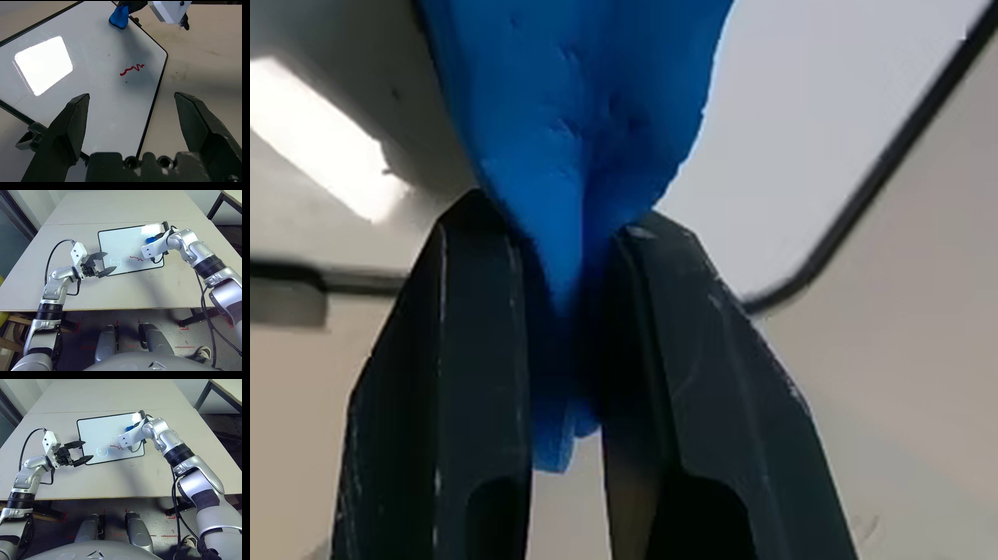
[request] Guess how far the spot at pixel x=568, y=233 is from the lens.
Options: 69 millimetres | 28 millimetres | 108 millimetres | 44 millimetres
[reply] 108 millimetres
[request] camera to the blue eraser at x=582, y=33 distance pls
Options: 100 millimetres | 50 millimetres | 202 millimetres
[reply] 100 millimetres
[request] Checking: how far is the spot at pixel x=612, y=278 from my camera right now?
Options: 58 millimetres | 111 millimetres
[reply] 111 millimetres
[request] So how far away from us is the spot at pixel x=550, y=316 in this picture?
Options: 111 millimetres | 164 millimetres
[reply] 111 millimetres
